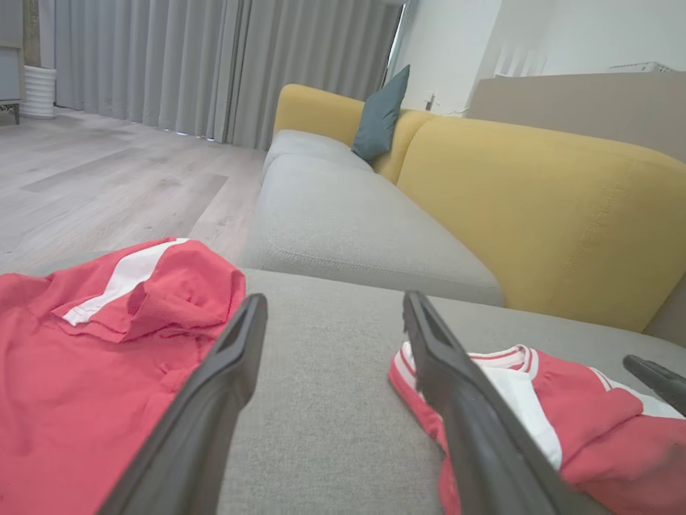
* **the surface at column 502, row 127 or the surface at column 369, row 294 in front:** surface at column 369, row 294
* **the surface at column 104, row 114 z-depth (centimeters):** 327.7
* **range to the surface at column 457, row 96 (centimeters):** 195.3
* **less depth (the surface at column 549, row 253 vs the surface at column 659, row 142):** surface at column 549, row 253
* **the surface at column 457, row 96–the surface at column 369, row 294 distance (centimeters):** 183.5
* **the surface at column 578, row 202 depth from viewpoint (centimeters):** 69.2
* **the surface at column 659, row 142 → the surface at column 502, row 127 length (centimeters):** 38.3
